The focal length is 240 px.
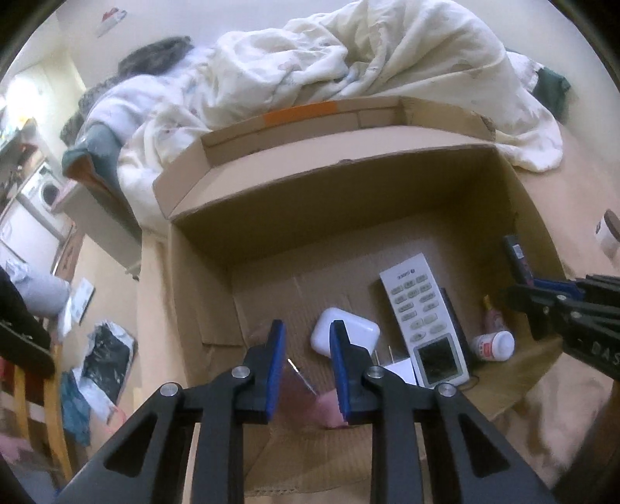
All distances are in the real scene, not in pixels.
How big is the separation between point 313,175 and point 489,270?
21.7cm

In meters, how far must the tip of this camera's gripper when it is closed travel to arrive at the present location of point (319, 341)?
0.065

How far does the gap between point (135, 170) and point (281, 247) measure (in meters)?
0.226

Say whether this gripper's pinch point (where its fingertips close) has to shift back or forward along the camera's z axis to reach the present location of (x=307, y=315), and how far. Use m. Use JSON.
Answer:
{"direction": "forward", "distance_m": 0.079}

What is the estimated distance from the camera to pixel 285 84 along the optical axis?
0.261 m

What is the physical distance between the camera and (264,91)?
25.5 cm

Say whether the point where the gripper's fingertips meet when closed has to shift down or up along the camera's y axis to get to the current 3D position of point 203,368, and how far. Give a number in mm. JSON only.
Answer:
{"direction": "down", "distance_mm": 27}

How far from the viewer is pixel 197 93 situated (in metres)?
0.272

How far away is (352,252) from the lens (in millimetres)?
231

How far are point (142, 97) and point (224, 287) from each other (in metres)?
0.460

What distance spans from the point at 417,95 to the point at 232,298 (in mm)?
403

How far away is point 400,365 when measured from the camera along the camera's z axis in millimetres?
168

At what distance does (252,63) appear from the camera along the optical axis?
258 millimetres

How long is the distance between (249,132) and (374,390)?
30.7 centimetres

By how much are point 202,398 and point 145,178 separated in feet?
0.804

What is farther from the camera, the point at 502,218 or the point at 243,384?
the point at 502,218

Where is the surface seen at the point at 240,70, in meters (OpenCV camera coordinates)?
(-0.094, -0.270, 0.244)

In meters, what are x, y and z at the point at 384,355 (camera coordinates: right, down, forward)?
(0.067, 0.080, 0.189)

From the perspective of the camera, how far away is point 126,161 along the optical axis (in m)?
0.260

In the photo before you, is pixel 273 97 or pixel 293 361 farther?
pixel 273 97

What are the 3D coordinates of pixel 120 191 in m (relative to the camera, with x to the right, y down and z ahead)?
(-0.334, -0.128, 0.316)

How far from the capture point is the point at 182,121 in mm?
249

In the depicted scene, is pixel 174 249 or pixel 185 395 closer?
pixel 185 395

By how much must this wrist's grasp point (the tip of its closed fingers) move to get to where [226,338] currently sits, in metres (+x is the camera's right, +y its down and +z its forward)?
(-0.062, 0.023, 0.040)

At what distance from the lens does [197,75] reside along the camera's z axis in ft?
0.942

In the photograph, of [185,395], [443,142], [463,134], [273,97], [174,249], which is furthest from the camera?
[273,97]

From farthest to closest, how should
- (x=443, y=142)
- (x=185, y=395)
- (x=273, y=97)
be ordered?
(x=273, y=97), (x=443, y=142), (x=185, y=395)
